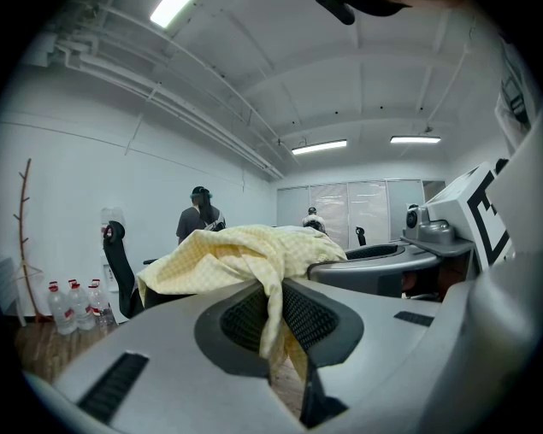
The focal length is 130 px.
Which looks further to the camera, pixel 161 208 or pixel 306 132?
pixel 306 132

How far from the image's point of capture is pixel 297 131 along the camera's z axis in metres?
2.736

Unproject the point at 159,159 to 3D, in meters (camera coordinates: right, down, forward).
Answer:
(-1.609, -0.829, 1.419)

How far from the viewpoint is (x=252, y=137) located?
10.110ft

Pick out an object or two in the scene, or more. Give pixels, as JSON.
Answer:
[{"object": "garment", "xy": [240, 255]}]

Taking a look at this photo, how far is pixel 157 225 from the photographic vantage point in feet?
4.759

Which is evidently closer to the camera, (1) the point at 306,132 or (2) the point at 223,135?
(2) the point at 223,135

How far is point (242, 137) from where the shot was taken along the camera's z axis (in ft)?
9.035

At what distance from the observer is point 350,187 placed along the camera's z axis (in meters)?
3.108

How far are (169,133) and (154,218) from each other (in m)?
1.319

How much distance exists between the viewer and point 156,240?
4.694 ft

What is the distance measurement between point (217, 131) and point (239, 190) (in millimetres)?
1384

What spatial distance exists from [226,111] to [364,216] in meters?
4.101

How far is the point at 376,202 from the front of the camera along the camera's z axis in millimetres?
2770

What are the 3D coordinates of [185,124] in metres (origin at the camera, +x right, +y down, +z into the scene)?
(-1.480, -1.607, 1.705)

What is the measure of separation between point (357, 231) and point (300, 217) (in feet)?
5.443

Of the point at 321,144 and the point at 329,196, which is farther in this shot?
the point at 329,196

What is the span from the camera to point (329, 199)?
11.004 feet
